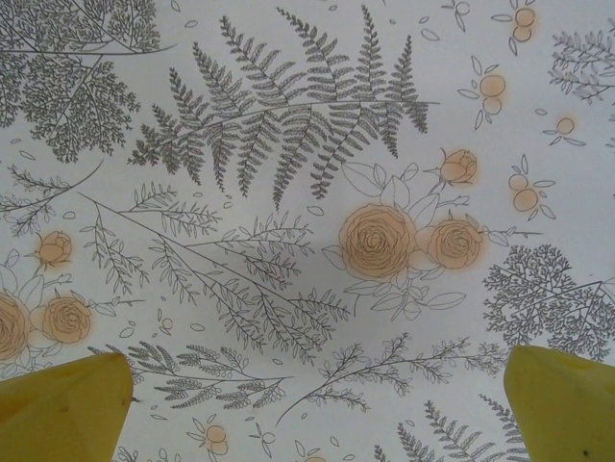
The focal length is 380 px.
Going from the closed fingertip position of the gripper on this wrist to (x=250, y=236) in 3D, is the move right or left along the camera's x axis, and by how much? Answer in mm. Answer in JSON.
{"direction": "left", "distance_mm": 34}

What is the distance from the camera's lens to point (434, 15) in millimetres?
189

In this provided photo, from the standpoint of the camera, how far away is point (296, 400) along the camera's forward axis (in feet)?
0.672

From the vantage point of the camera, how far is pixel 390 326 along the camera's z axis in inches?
7.90

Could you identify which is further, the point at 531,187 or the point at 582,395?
the point at 531,187

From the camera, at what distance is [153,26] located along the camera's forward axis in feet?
0.635

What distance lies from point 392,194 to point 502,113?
70mm

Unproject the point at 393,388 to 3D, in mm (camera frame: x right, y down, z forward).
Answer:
(45, 85, 203)

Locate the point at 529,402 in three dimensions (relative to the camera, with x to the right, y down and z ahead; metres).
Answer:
(0.050, 0.039, 0.084)

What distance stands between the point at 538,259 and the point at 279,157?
147mm

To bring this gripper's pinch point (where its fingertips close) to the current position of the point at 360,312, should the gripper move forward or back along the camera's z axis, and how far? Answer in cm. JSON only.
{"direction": "forward", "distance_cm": 10.7}

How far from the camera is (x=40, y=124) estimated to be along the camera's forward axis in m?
0.199

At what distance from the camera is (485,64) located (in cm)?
19.0

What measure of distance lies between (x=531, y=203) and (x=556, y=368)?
0.141m

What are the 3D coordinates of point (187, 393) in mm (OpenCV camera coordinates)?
(-68, 89, 206)

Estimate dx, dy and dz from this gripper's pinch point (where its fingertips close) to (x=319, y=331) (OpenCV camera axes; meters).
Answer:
(0.003, 0.019, 0.108)

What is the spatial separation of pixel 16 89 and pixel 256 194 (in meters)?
0.140

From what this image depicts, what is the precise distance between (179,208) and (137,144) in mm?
40

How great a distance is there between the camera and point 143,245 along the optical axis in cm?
20.1

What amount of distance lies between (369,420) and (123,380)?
0.152m

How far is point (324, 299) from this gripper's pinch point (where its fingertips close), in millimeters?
107

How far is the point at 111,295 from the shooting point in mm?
204

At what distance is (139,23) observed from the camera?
19.4cm
